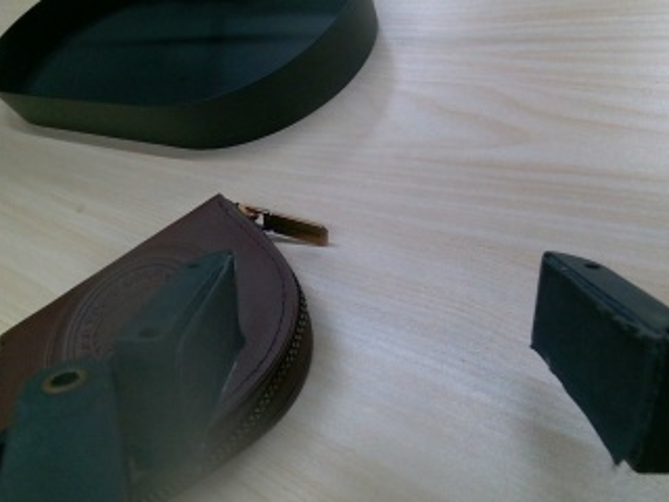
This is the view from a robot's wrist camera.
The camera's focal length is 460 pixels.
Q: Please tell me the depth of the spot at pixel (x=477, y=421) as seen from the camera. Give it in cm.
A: It's 13.0 centimeters away.
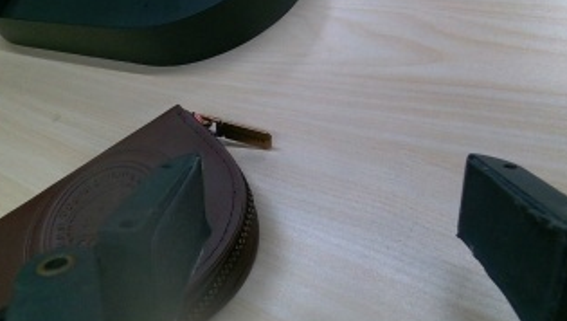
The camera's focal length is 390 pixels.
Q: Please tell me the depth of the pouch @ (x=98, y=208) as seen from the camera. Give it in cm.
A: It's 15.4 centimeters away.
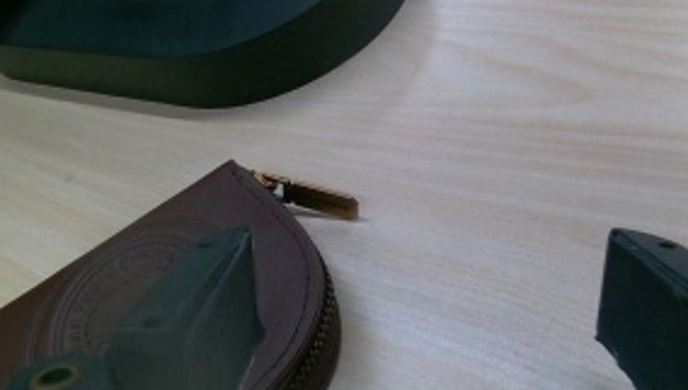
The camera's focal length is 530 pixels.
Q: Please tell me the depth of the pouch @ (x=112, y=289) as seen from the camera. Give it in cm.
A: It's 15.8 centimeters away.
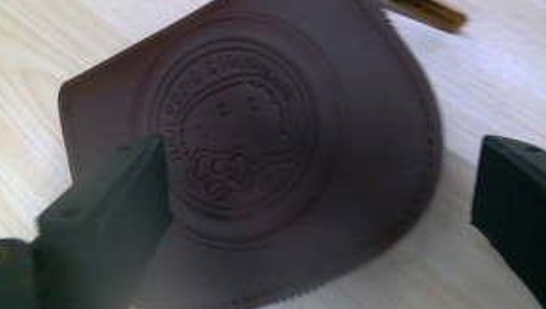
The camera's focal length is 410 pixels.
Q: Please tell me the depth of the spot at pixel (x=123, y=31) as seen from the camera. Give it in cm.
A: It's 15.4 centimeters away.
